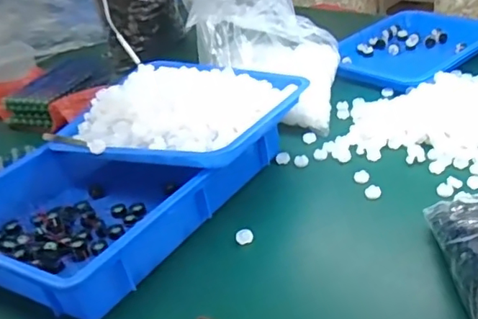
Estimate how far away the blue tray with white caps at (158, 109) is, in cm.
77.2
